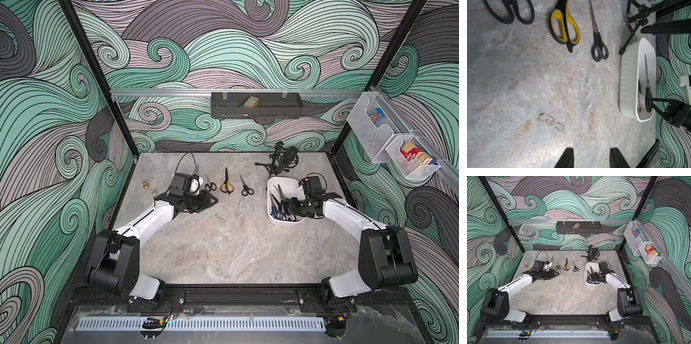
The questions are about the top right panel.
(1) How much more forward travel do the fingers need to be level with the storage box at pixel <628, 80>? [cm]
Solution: approximately 24.6 centimeters
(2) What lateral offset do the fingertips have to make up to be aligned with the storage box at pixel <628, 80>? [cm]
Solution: right: 11.2 centimeters
